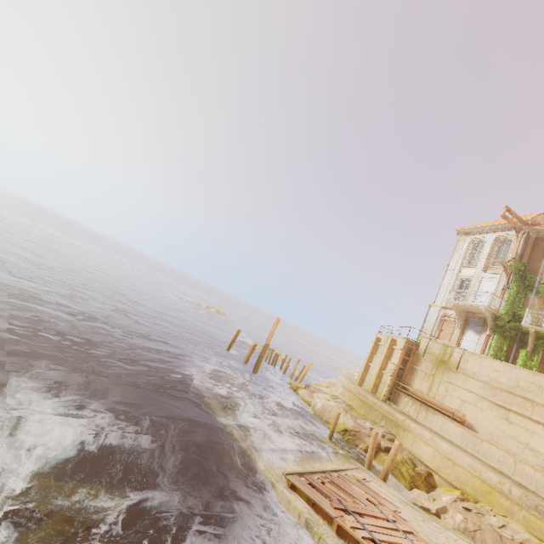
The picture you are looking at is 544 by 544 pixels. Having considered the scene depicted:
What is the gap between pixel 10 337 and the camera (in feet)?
42.4

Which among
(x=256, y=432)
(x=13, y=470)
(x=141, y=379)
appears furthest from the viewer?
(x=141, y=379)

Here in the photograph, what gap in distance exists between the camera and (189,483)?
29.4ft

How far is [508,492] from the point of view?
12484mm

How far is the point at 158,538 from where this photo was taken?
6.64 m

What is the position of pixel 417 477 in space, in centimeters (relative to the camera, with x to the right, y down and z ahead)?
(772, 1087, 1440)

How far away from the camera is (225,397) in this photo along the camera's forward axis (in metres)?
15.8

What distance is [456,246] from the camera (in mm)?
27578

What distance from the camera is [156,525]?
6988mm

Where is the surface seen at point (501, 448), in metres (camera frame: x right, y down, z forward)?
(12.28, 9.42, 14.52)

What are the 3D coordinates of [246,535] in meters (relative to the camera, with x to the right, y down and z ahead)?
(-0.75, 7.61, 7.87)

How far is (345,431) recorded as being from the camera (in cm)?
1761

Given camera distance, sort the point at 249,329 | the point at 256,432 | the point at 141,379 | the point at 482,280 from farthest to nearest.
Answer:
the point at 249,329
the point at 482,280
the point at 141,379
the point at 256,432

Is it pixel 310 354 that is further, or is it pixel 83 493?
pixel 310 354

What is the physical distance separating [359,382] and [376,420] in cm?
752

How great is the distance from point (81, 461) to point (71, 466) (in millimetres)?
358

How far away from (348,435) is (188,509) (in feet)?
40.6

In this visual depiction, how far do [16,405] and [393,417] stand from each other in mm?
19445

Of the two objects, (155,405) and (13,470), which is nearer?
(13,470)

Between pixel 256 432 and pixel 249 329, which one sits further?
pixel 249 329

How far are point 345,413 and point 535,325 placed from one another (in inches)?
602

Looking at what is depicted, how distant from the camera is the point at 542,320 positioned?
1967 cm

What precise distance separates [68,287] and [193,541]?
27.2 m
